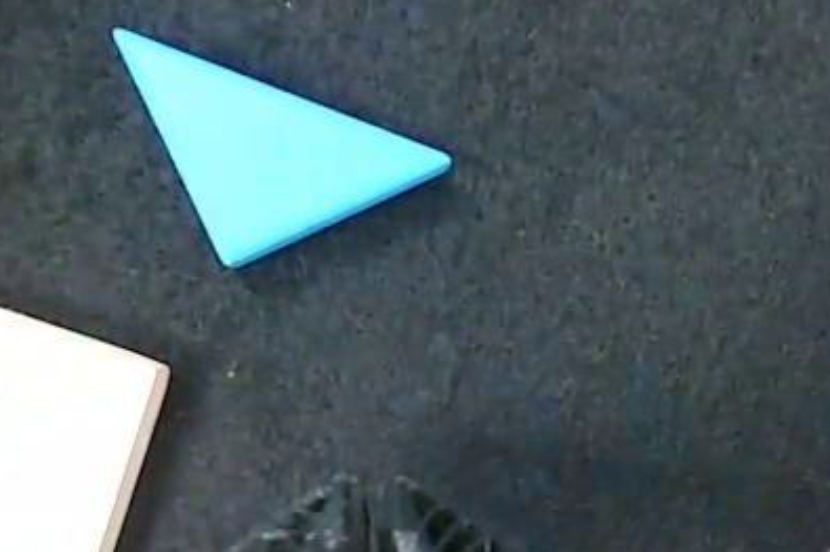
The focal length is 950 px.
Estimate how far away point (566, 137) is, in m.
0.140
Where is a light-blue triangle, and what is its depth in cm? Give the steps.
Pixel: (274, 156)
Edges: (220, 260), (285, 91)
Apparent span = √((285 - 220)² + (260 - 91)²) = 181 px
Real span ≈ 2.4 cm
Depth = focal length × real span / apparent span = 950 × 2.4 / 181 = 12.6 cm
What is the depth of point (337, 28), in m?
0.136
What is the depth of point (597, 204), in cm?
14.0
